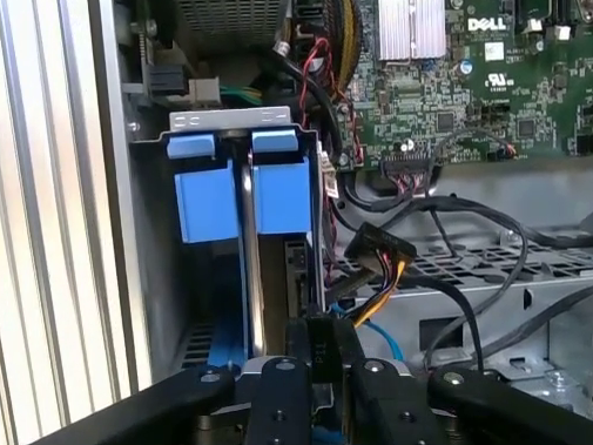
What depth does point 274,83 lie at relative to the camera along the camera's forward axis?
0.975 ft

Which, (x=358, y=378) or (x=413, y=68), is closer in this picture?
(x=358, y=378)

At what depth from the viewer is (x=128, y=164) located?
157mm

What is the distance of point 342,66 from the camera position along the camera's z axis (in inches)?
9.66

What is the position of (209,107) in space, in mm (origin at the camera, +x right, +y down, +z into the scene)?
(-43, -57, 228)

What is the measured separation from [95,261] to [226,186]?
0.204m

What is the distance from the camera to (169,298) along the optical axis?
0.231 meters

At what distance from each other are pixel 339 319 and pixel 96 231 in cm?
23.2

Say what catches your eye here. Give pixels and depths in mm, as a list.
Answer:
- short white printed word [485,26]: 308 mm
- green circuit board [437,93]: 312 mm
- finned heat sink [412,24]: 296 mm

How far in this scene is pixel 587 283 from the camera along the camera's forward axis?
24.9 cm

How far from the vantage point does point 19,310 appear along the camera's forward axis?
13.11 inches

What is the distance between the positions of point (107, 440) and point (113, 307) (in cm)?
27.5

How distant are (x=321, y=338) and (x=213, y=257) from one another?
7.39 inches

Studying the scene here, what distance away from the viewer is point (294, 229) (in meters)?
0.178

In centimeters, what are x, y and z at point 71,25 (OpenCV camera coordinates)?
(-15.4, -13.4, 30.6)

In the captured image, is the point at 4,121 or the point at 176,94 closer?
the point at 176,94

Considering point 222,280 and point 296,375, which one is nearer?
point 296,375

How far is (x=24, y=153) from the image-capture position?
0.316 meters
